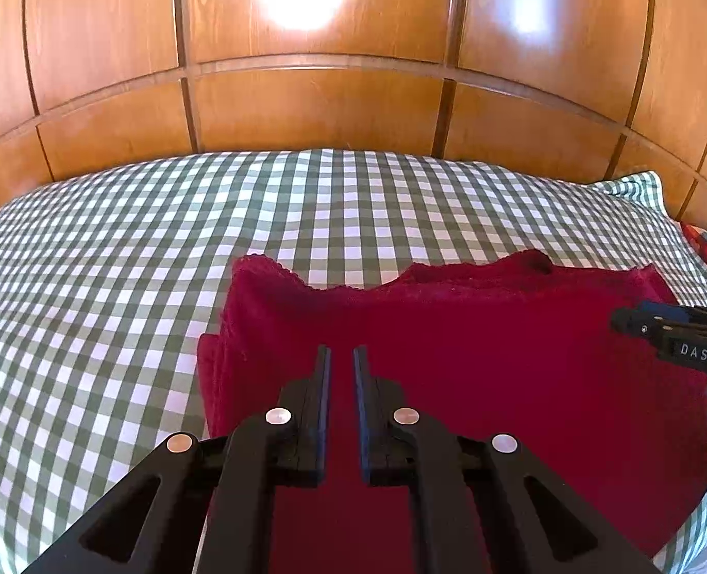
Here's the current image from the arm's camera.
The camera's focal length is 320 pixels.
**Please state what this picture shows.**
The picture shows a dark red cloth lying on a green and white checked fabric, with a black gripper in the foreground and wooden panelling behind.

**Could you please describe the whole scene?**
A dark red cloth is spread over a green and white checked fabric, and a curved, glossy wall of brown wooden panels stands behind it. The two dark jaws of a gripper reach in from the bottom of the view. Part of another black device with pale lettering is visible at the right edge.

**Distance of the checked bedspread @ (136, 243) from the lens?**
I'd say 27 cm.

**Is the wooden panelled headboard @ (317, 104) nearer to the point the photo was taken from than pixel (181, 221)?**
No

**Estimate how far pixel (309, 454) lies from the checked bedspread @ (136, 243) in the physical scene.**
Roughly 31 cm.

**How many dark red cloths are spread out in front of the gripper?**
There is one dark red cloth.

